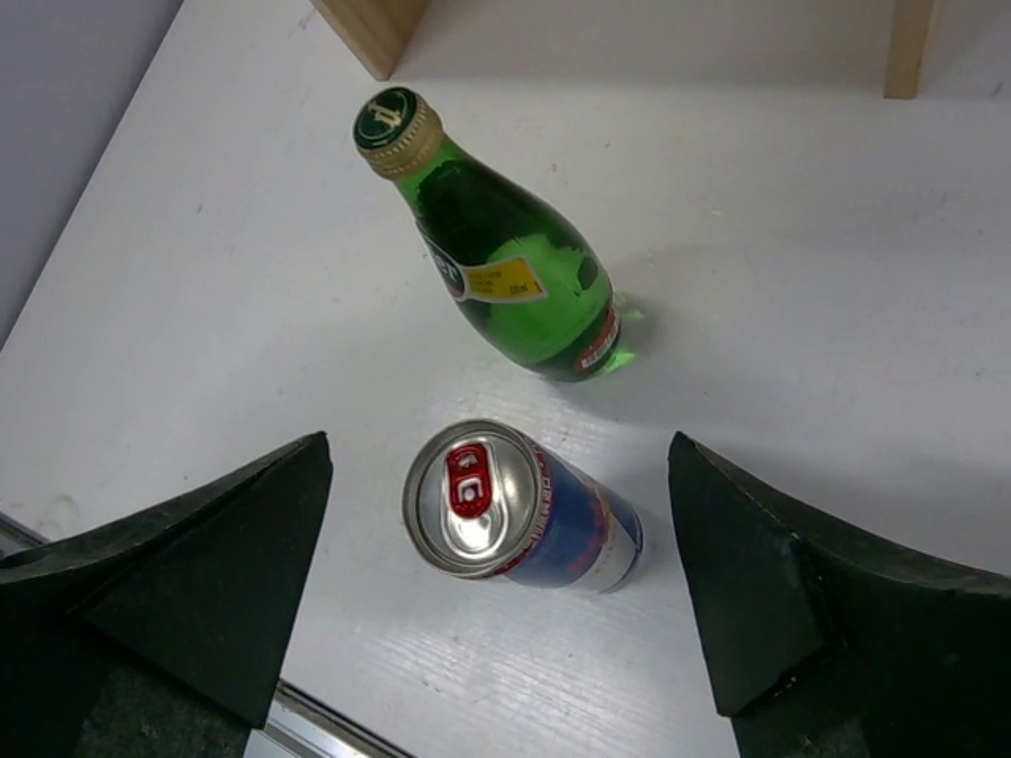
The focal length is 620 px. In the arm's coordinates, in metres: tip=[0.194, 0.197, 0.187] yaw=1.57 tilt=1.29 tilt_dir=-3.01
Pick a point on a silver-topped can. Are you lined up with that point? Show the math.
Silver-topped can: pixel (496, 506)
Spot straight below the gripper: (675, 540)
Gap right in the picture: about -0.024 m
Gap up in the picture: about -0.004 m
Picture right, in the arm's axes = (cos(yaw), sin(yaw)) = (cos(1.57), sin(1.57)) = (0.001, 1.000)
Picture up, in the arm's axes = (-sin(yaw), cos(yaw)) = (-1.000, 0.001)
Move = gap right * picture right + gap up * picture up = -0.024 * (0.001, 1.000) + (-0.004) * (-1.000, 0.001) = (0.004, -0.024) m
Target = tip + move = (0.194, 0.197) + (0.004, -0.024) = (0.198, 0.173) m
Distance to move = sqrt(0.004^2 + (-0.024)^2) = 0.024 m
Lined up (within 0.02 m)? 0.024 >= 0.02, so no
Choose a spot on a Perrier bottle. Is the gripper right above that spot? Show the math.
Perrier bottle: pixel (525, 277)
Spot straight below the gripper: (675, 540)
Gap right in the picture: about -0.027 m
Gap up in the picture: about 0.095 m
Picture right, in the arm's axes = (cos(yaw), sin(yaw)) = (cos(1.57), sin(1.57)) = (0.001, 1.000)
Picture up, in the arm's axes = (-sin(yaw), cos(yaw)) = (-1.000, 0.001)
Move = gap right * picture right + gap up * picture up = -0.027 * (0.001, 1.000) + 0.095 * (-1.000, 0.001) = (-0.095, -0.027) m
Target = tip + move = (0.194, 0.197) + (-0.095, -0.027) = (0.099, 0.170) m
Distance to move = sqrt((-0.095)^2 + (-0.027)^2) = 0.099 m
Lined up (within 0.02 m)? 0.099 >= 0.02, so no
